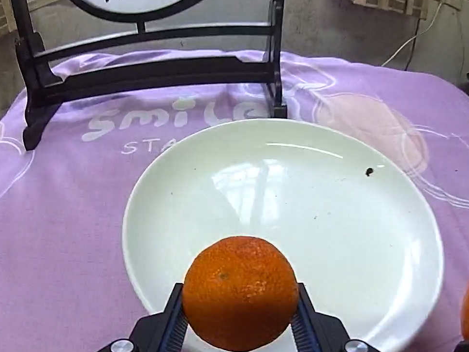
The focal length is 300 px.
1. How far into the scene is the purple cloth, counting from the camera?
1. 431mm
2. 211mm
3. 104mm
2
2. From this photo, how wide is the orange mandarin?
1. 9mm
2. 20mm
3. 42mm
3
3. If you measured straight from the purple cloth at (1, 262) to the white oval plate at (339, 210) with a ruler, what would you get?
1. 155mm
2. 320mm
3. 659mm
2
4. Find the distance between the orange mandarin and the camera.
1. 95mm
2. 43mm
1
